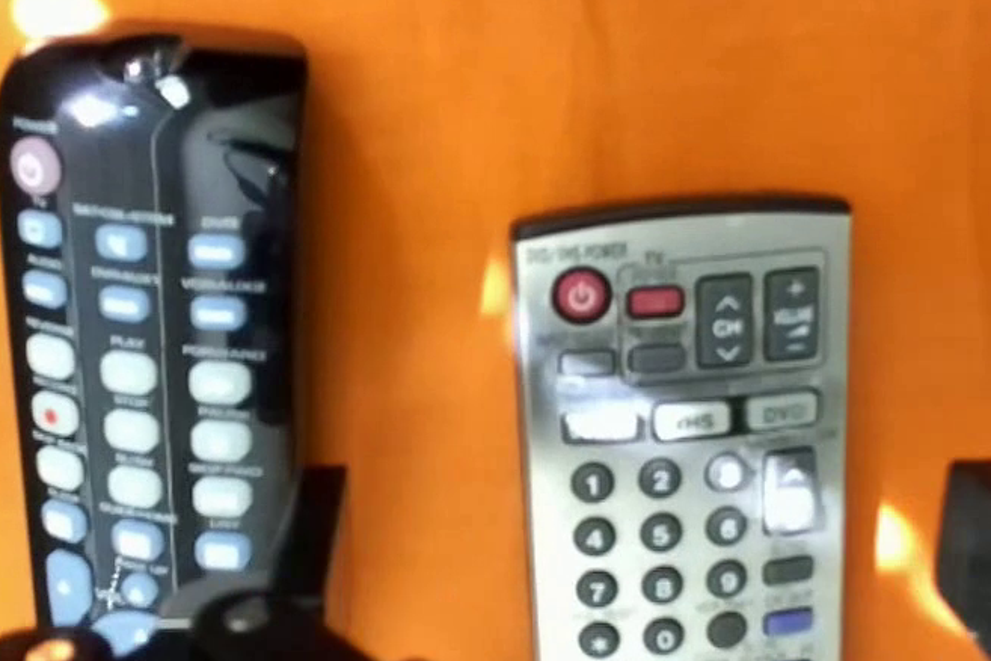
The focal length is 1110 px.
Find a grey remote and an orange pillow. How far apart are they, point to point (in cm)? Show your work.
Grey remote: at (681, 439), depth ≈ 17.0 cm
Orange pillow: at (438, 77), depth ≈ 17.3 cm
Offset across the image ≈ 6.8 cm
Depth offset = 17.3 - 17.0 = 0.3 cm
Distance = √(offset across the image² + depth offset²) = √(6.8² + 0.3²) = 6.8 cm
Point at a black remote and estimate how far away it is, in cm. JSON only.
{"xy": [150, 305], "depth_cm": 16.3}
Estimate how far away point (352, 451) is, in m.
0.184
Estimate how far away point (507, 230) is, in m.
0.174
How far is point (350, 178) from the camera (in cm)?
17.6
